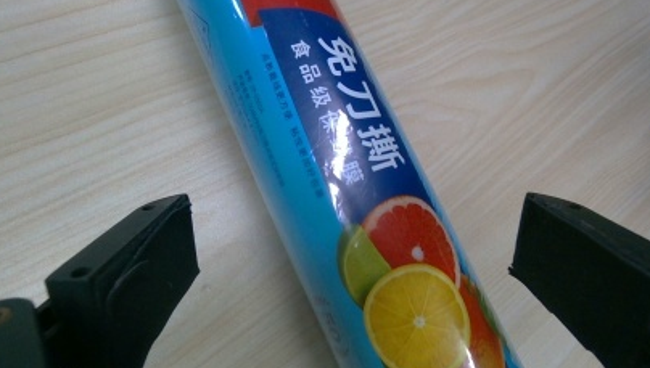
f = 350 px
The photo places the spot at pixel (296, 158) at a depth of 0.110 m.
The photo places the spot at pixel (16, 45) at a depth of 0.144 m.
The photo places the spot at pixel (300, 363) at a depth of 0.146 m.
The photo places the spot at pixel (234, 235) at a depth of 0.150 m.
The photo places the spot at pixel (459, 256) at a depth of 0.109 m.
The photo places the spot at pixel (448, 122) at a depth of 0.194 m.
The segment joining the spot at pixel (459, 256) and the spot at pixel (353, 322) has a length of 0.039 m.
